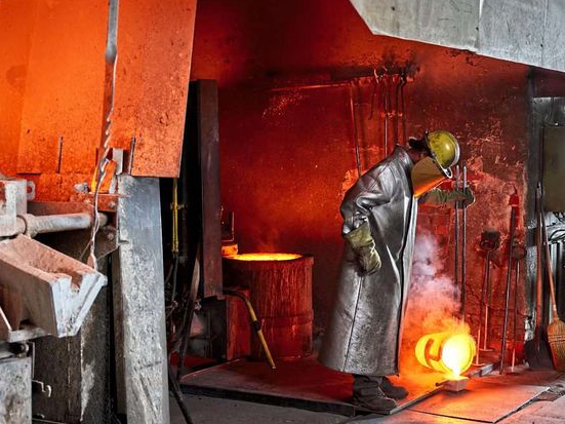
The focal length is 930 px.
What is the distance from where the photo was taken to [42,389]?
12.5ft

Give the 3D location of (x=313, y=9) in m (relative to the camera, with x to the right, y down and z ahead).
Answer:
(0.29, -1.88, 8.59)

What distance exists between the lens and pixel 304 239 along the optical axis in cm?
893

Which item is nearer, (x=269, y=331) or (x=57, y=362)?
(x=57, y=362)

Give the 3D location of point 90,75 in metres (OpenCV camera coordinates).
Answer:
(-1.00, -0.71, 4.82)

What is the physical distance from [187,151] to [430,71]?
233 cm

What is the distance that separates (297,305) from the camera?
802 centimetres

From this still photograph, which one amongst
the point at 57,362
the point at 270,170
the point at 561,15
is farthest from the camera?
the point at 270,170

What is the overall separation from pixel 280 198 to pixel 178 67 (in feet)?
14.0

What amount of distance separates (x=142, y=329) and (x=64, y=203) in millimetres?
896

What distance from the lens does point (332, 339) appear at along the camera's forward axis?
22.1 ft

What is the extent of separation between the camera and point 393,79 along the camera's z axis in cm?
825

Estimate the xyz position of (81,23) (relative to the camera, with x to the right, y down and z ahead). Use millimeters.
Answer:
(-1077, -1011, 4937)

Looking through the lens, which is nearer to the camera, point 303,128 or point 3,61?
point 3,61

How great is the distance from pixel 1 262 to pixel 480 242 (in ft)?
17.6

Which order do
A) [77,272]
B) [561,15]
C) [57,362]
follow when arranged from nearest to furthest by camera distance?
[77,272]
[57,362]
[561,15]

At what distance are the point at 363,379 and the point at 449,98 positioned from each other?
2.81 meters

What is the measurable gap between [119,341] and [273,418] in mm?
1854

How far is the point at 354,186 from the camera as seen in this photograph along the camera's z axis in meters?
6.66

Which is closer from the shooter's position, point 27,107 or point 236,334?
point 27,107

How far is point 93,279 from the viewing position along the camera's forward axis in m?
3.55

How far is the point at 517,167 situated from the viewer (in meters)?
7.98

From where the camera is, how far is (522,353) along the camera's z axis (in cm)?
809
